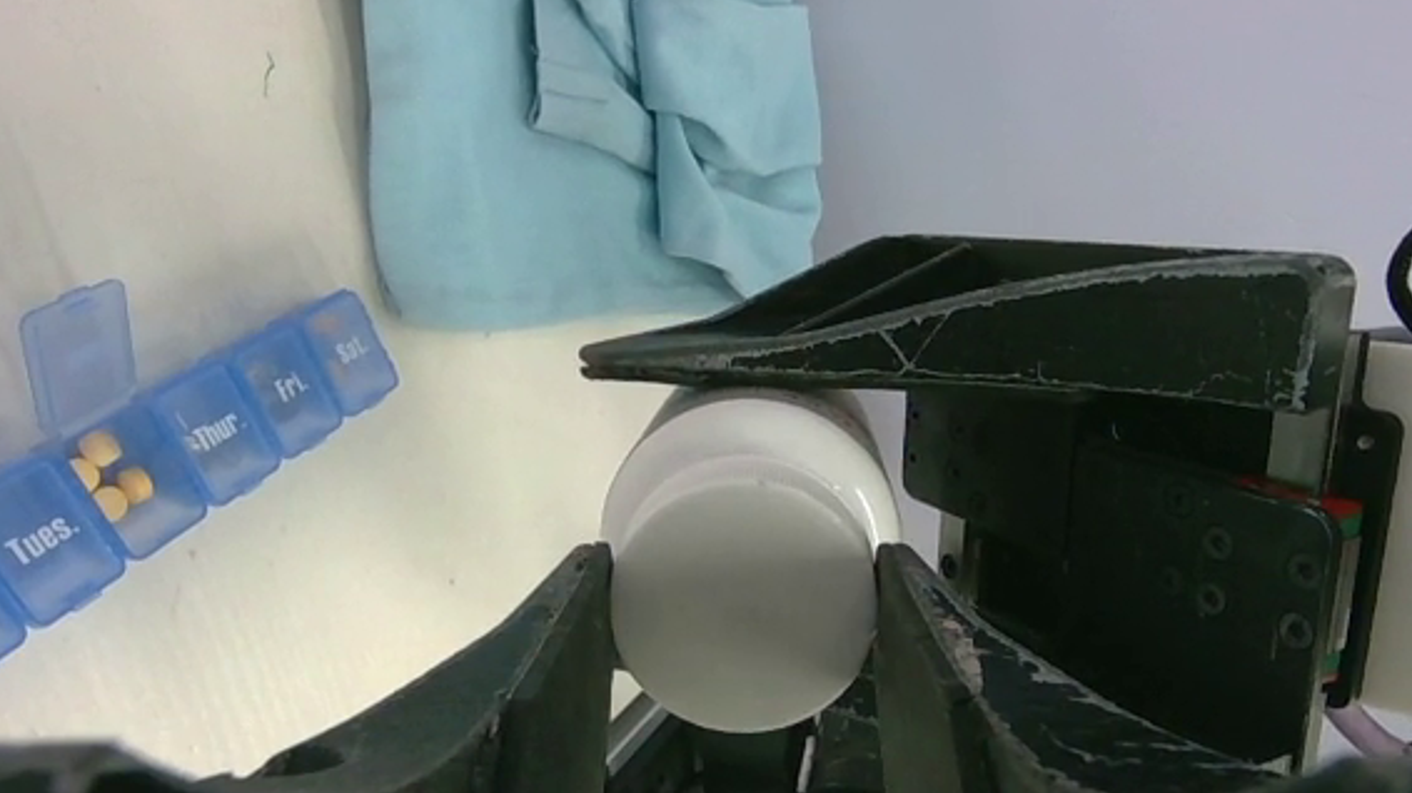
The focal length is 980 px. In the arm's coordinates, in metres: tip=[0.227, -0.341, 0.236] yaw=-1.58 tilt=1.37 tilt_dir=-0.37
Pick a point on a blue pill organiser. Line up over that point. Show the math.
Blue pill organiser: pixel (31, 544)
Where the gripper would land: (56, 628)
Gap right in the image ≈ -0.009 m
Gap up in the image ≈ 0.020 m
Image right, in the arm's axes = (cos(yaw), sin(yaw)) = (cos(-1.58), sin(-1.58)) = (-0.009, -1.000)
Image up, in the arm's axes = (-sin(yaw), cos(yaw)) = (1.000, -0.009)
Move = gap right * image right + gap up * image up = -0.009 * (-0.009, -1.000) + 0.020 * (1.000, -0.009) = (0.020, 0.009) m
New position = tip + move = (0.227, -0.341) + (0.020, 0.009) = (0.247, -0.332) m
Distance to move = sqrt(0.020^2 + 0.009^2) = 0.022 m
Lined up already (within 0.02 m)? 0.022 >= 0.02, so no
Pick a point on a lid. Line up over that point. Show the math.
Lid: pixel (76, 337)
Where the gripper would land: (56, 628)
Gap right in the image ≈ -0.017 m, ignoring height (the point only appears right of the landing spot because of the viewpoint)
Gap up in the image ≈ 0.070 m
Image right, in the arm's axes = (cos(yaw), sin(yaw)) = (cos(-1.58), sin(-1.58)) = (-0.009, -1.000)
Image up, in the arm's axes = (-sin(yaw), cos(yaw)) = (1.000, -0.009)
Move = gap right * image right + gap up * image up = -0.017 * (-0.009, -1.000) + 0.070 * (1.000, -0.009) = (0.070, 0.016) m
New position = tip + move = (0.227, -0.341) + (0.070, 0.016) = (0.297, -0.325) m
Distance to move = sqrt(0.070^2 + 0.016^2) = 0.072 m
Lined up already (within 0.02 m)? 0.072 >= 0.02, so no
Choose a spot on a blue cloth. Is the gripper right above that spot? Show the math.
Blue cloth: pixel (597, 128)
Where the gripper would land: (56, 628)
Gap right in the image ≈ 0.203 m
Gap up in the image ≈ 0.263 m
Image right, in the arm's axes = (cos(yaw), sin(yaw)) = (cos(-1.58), sin(-1.58)) = (-0.009, -1.000)
Image up, in the arm's axes = (-sin(yaw), cos(yaw)) = (1.000, -0.009)
Move = gap right * image right + gap up * image up = 0.203 * (-0.009, -1.000) + 0.263 * (1.000, -0.009) = (0.261, -0.205) m
New position = tip + move = (0.227, -0.341) + (0.261, -0.205) = (0.488, -0.546) m
Distance to move = sqrt(0.261^2 + (-0.205)^2) = 0.332 m
Lined up (within 0.02 m)? 0.332 >= 0.02, so no
